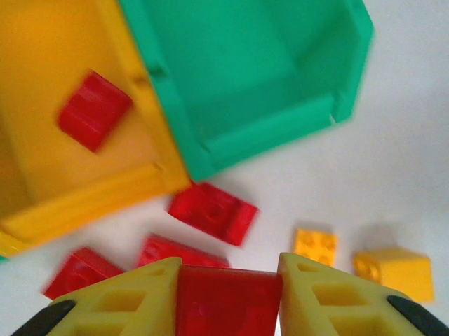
Q: If you extend the line from the small red plastic brick at pixel (95, 108) through the yellow brick at pixel (403, 269) beyond the yellow brick at pixel (403, 269), does it keep heading right or left horizontally? Answer in JSON.
A: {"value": "right"}
Q: If this photo were printed and then turned round through a half circle, which side would the orange open-top plastic bin at pixel (58, 185) be on, right or left? Answer in JSON.
A: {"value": "right"}
Q: If you tore the picture into two strips with a vertical tear separating the yellow brick at pixel (403, 269) from the small red plastic brick at pixel (95, 108), which strip would the small red plastic brick at pixel (95, 108) be on, the left or right strip? Answer in JSON.
A: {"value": "left"}
